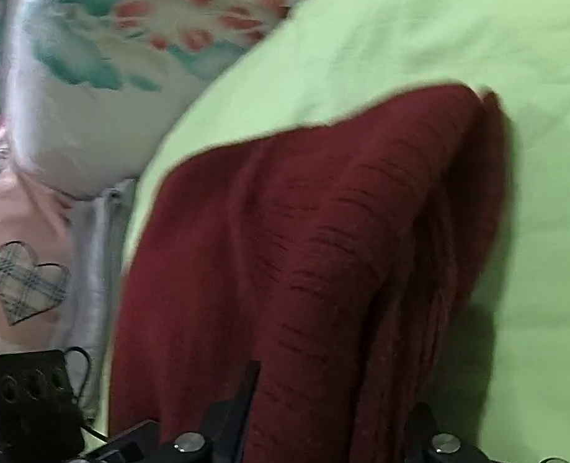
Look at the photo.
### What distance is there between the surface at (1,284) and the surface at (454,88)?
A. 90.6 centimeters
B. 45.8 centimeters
A

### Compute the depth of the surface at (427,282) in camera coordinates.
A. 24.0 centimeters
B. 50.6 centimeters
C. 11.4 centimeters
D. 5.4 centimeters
C

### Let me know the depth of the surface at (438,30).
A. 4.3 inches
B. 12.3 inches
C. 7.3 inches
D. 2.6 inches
C

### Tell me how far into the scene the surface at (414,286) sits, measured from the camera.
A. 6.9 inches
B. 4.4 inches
B

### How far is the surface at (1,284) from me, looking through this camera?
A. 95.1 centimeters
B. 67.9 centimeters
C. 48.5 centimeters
B

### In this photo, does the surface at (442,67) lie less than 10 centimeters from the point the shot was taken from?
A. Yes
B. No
B

